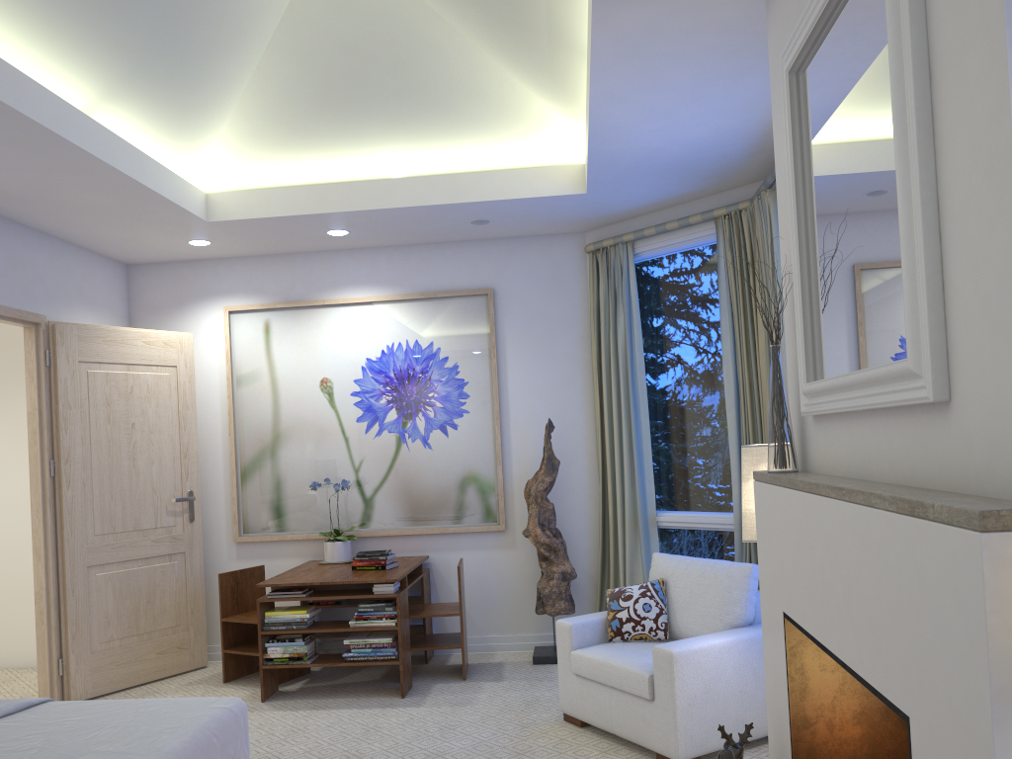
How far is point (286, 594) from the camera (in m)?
4.545
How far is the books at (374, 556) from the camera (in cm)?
484.6
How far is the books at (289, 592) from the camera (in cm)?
456.0
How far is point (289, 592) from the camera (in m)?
4.555
